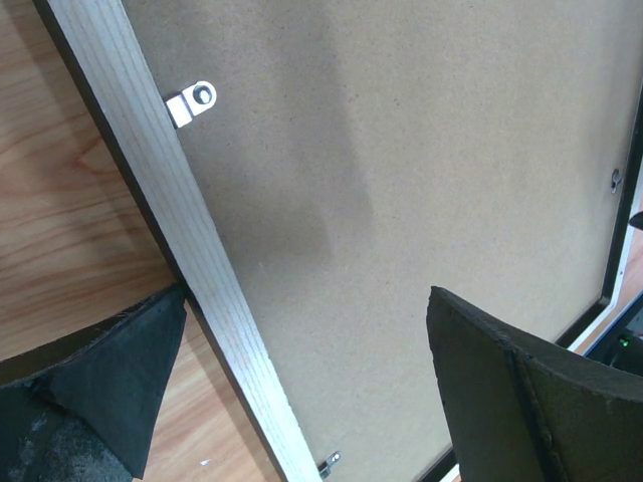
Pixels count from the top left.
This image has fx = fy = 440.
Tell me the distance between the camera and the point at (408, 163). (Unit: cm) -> approx. 18.7 centimeters
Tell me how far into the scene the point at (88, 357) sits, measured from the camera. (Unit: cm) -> approx. 8.4 centimeters
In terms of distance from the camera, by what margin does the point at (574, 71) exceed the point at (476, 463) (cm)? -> approx. 13.6 centimeters
